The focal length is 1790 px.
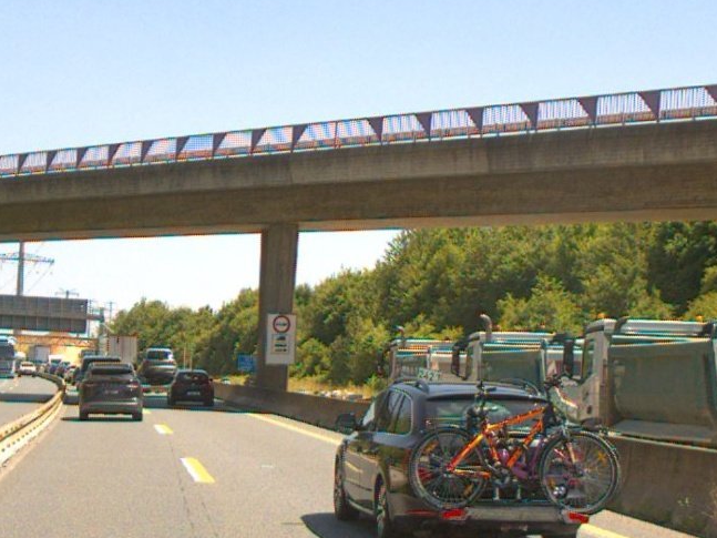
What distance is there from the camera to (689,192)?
2326 inches

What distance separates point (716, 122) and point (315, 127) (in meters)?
18.1

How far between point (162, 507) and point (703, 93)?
38.2 metres

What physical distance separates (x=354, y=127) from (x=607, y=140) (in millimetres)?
11859

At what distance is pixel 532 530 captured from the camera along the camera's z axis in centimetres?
1406

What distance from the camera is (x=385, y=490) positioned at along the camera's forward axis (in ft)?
51.5

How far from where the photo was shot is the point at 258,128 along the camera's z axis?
229 feet

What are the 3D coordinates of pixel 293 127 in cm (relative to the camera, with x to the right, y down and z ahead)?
(-253, -511, 6835)

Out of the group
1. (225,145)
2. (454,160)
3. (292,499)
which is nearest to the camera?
(292,499)

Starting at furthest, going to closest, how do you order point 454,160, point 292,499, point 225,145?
point 225,145 > point 454,160 > point 292,499

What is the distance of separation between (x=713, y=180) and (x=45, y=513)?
1689 inches

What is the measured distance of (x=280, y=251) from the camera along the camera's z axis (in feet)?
244

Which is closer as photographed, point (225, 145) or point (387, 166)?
point (387, 166)

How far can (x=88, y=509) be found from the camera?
18987 mm

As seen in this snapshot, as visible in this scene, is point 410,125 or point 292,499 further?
point 410,125

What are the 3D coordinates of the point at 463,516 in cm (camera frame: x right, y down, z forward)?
(80, 180, 1377)

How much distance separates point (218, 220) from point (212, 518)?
5894cm

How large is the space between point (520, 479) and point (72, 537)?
13.8ft

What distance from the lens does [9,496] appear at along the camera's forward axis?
20492 millimetres

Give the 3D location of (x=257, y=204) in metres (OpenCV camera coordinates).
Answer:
(-4.21, -2.57, 74.88)

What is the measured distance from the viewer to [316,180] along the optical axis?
67216 millimetres

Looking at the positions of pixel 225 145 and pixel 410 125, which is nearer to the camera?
pixel 410 125

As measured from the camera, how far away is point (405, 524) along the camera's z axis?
50.4ft
